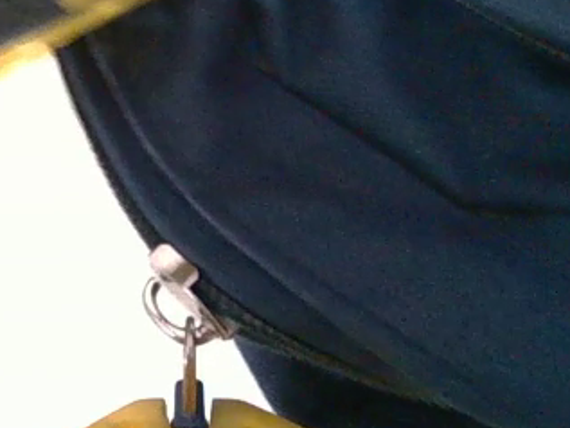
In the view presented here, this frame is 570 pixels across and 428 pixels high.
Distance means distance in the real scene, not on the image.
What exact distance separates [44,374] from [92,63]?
0.486 feet

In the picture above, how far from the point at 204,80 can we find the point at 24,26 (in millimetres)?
51

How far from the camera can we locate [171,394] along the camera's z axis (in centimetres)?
20.9

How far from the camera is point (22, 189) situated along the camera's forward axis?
22.7cm

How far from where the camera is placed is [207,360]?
0.198 meters

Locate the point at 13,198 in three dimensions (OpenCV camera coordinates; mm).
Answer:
(-92, -5, 230)

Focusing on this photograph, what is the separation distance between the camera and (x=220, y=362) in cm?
19.5

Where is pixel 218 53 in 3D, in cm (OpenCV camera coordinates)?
(-1.2, -2.8, 12.3)

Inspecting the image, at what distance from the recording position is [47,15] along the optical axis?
0.251 ft

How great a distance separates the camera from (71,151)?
21.1 cm

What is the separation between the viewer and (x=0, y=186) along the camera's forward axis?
0.761 ft

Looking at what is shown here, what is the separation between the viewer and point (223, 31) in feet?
0.401

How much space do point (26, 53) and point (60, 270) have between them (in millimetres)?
149

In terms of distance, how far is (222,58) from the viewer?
0.405 ft

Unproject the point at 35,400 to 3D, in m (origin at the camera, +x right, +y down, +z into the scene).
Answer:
(-0.089, 0.067, 0.245)
